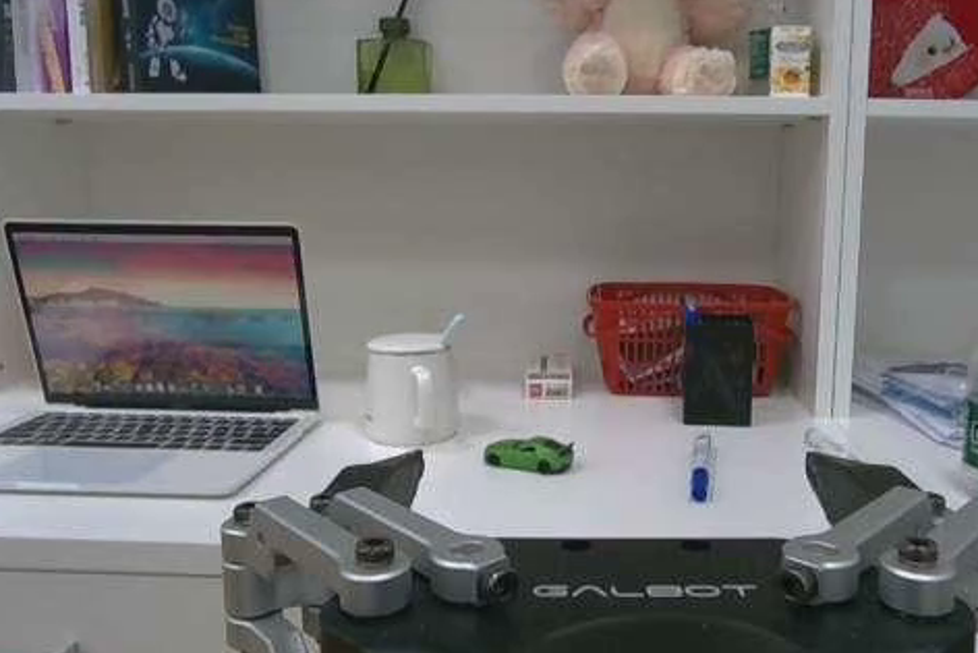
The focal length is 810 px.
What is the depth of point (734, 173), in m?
1.016
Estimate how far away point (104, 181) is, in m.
1.050
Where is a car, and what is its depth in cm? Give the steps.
Pixel: (529, 455)
Opposite edges: (483, 455), (574, 455)
Apparent span = 574 - 483 = 91 px
True span: about 7.8 cm
Distance from the camera = focal length * true span / apparent span = 810 * 7.8 / 91 = 69.4 cm
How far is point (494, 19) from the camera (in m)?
1.002
